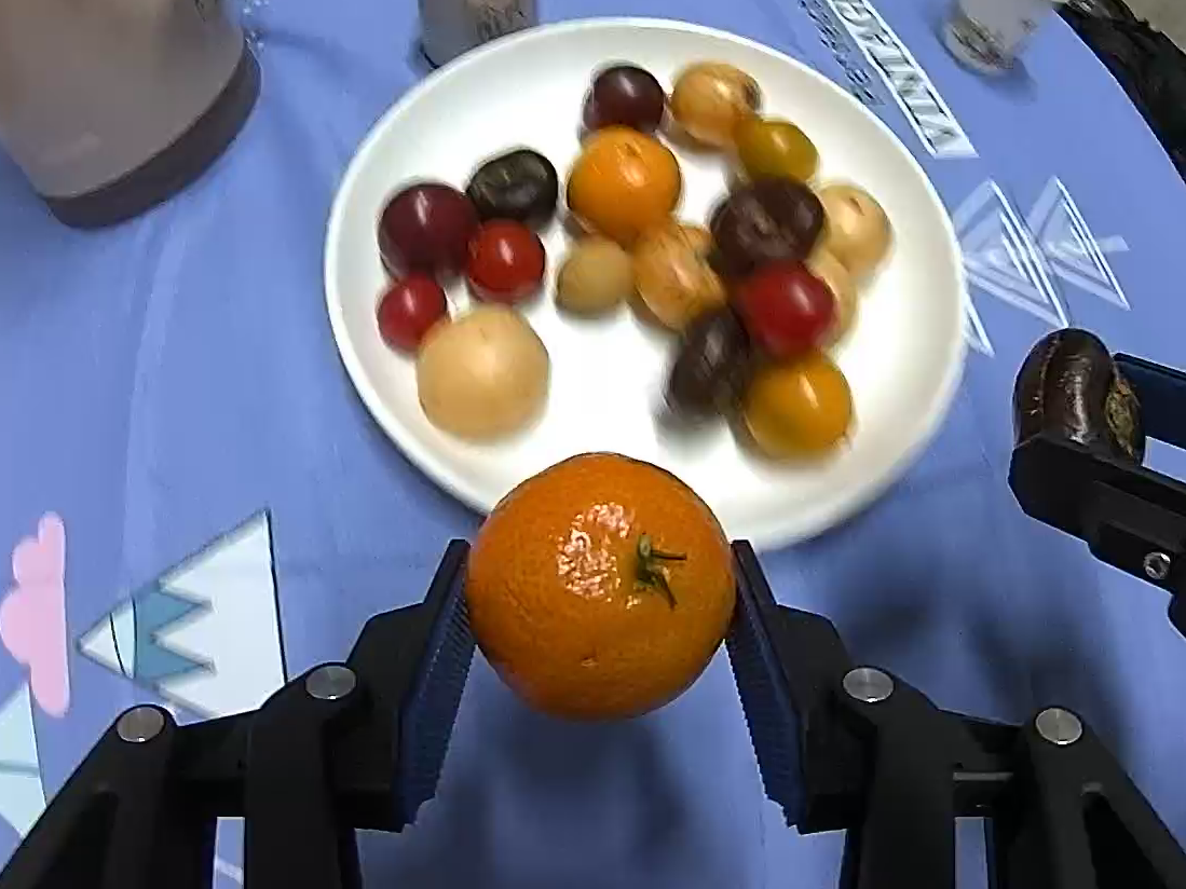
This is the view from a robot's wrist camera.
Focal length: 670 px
I'm about to grab the fruit at (601,591). How wide is it?
4.2 cm
Tell me how far it is between the fruit at (601,591) and the white plate at (518,90).
26.7 cm
Quick one: the fruit at (601,591) or the white plate, which is farther out from the camera?
the white plate
